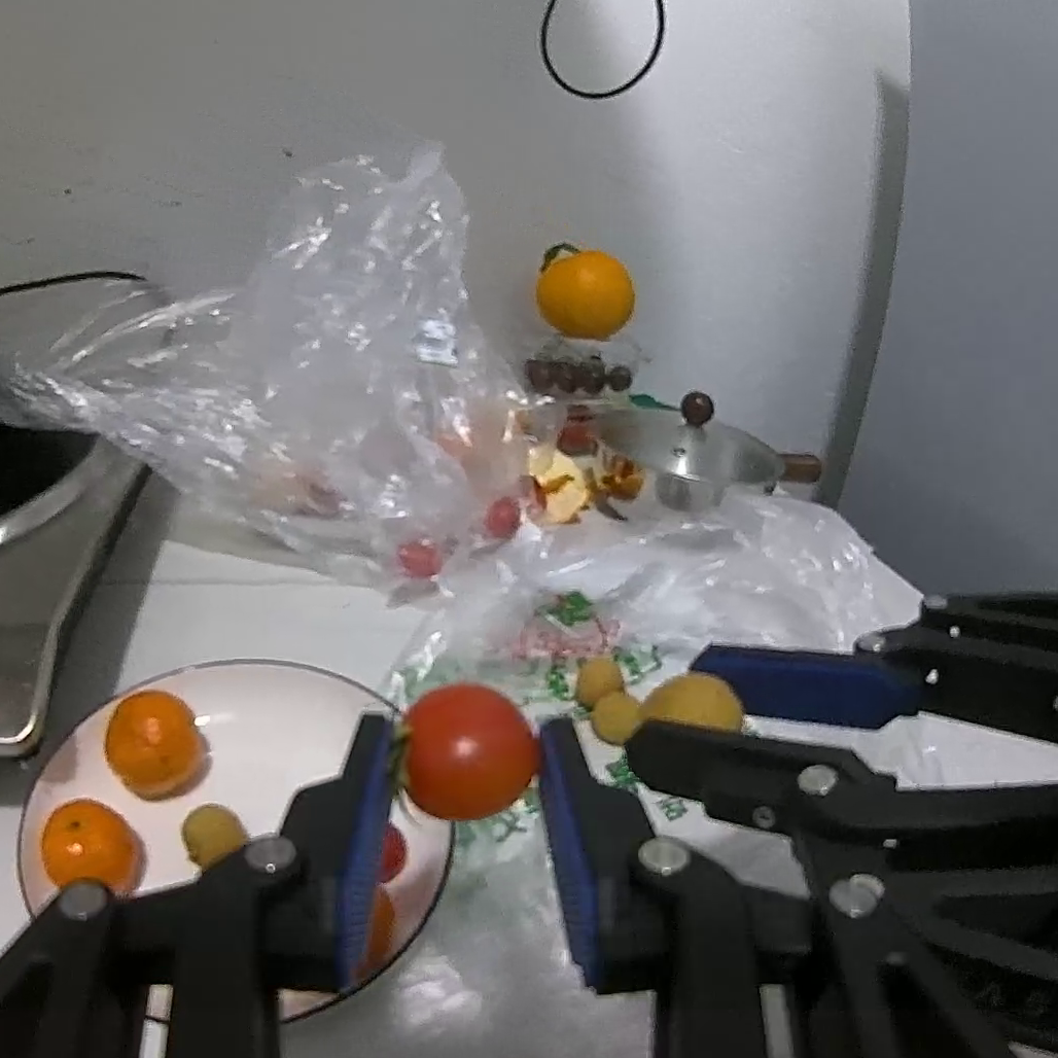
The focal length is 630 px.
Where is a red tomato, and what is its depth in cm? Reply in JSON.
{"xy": [473, 752], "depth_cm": 11.0}
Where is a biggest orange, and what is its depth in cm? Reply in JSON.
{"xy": [582, 292], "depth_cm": 54.1}
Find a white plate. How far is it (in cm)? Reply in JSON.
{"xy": [279, 725], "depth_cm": 28.2}
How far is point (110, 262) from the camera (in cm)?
50.1
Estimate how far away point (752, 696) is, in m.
0.14
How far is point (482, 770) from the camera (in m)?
0.11
